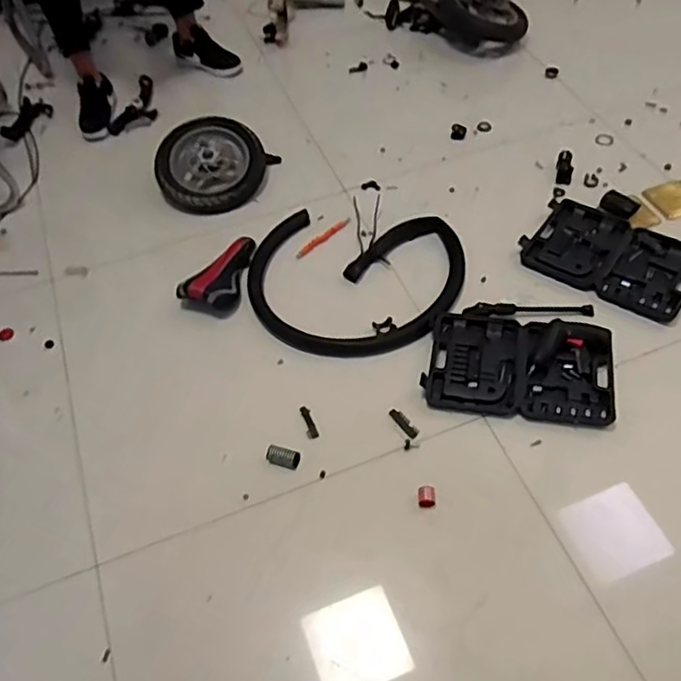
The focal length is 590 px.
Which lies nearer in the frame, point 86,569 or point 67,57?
point 86,569

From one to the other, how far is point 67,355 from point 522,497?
1045 mm

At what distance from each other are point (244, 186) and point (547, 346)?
90.1 cm

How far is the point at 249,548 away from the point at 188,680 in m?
0.235

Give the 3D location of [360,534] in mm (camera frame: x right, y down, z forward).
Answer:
(39, 361, 1060)

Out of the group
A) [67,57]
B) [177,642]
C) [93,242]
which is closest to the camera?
[177,642]

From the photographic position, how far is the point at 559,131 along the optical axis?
1.736 metres

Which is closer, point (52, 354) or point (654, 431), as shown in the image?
point (654, 431)

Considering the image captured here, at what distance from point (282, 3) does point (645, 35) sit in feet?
3.883

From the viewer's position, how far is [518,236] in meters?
1.471

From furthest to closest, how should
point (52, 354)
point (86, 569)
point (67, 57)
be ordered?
point (67, 57) > point (52, 354) > point (86, 569)

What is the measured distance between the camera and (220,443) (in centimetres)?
119.8

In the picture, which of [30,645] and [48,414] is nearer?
[30,645]

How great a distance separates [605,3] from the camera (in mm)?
2111

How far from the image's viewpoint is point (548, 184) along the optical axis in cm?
159.0

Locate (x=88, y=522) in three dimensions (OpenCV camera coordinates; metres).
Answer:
(-0.486, 0.357, 1.140)

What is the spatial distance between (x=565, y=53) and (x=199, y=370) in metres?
1.519

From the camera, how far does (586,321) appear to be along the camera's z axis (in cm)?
129.9

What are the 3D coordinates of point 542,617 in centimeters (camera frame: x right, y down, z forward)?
(33.0, 45.2, 90.7)

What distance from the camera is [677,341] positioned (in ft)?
4.105

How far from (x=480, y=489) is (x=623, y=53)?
1551 millimetres

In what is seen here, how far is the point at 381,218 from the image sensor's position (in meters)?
1.562

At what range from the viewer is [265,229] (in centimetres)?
156.1
